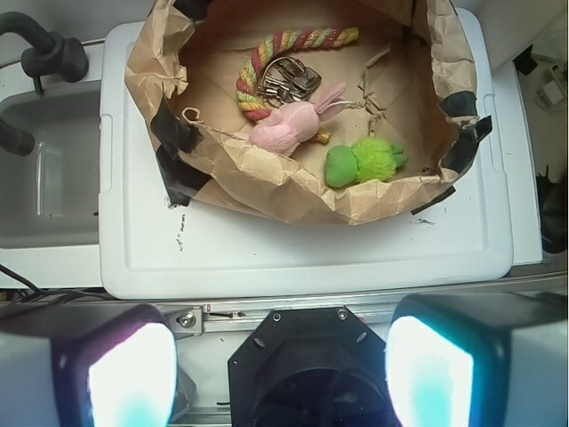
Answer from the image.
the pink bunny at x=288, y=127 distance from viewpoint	10 inches
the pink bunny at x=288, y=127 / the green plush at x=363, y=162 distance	3 inches
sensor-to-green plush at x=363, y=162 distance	10 inches
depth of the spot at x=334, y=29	11 inches
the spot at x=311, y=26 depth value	11 inches
